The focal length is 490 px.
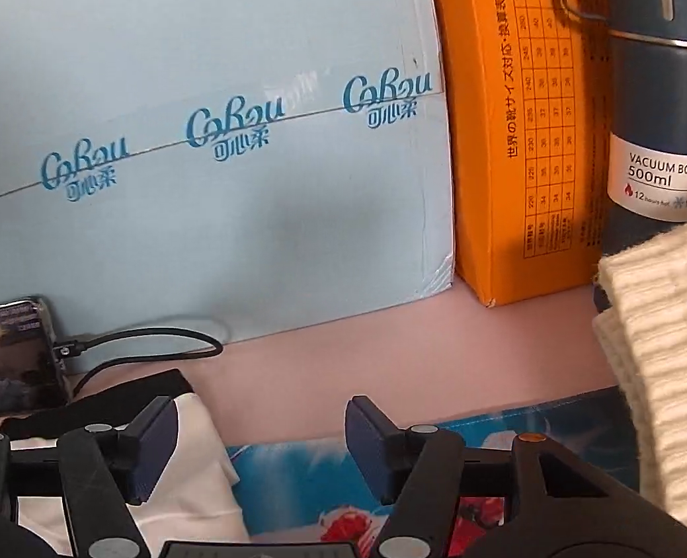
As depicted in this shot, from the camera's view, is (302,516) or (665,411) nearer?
(665,411)

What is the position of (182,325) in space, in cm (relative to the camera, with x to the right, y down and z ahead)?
(-10.0, 2.9, 29.5)

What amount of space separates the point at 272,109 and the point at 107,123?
0.292ft

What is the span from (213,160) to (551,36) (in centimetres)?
20.8

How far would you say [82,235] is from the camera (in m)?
0.25

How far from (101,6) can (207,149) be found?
9.9cm

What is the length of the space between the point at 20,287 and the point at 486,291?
0.29 metres

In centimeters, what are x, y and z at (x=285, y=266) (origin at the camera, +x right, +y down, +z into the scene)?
(-3.5, -0.7, 29.7)

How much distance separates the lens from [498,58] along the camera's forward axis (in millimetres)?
245

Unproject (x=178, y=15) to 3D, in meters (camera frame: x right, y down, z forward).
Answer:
(-0.079, -0.136, 0.217)

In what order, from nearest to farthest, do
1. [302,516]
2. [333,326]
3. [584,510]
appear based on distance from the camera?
[584,510] < [302,516] < [333,326]

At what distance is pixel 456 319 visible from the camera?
0.31 m

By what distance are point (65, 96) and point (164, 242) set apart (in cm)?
10.1

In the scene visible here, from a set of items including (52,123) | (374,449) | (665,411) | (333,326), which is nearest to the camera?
(374,449)

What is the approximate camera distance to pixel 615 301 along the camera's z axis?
0.17 metres

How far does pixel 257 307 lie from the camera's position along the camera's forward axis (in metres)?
0.30

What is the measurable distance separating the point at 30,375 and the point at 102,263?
87mm

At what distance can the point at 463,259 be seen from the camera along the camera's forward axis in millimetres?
328

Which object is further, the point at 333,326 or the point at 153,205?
the point at 333,326

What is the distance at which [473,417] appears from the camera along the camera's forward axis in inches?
9.40

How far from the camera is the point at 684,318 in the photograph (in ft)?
0.52

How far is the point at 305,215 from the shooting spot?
28.5 centimetres

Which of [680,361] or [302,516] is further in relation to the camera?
[302,516]
